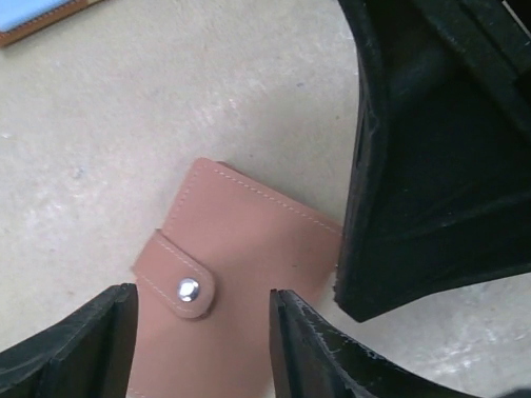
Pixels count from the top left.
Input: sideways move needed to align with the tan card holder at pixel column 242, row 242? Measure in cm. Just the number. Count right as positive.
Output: 1.5
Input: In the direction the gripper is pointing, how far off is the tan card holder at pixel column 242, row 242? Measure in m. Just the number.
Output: 0.043
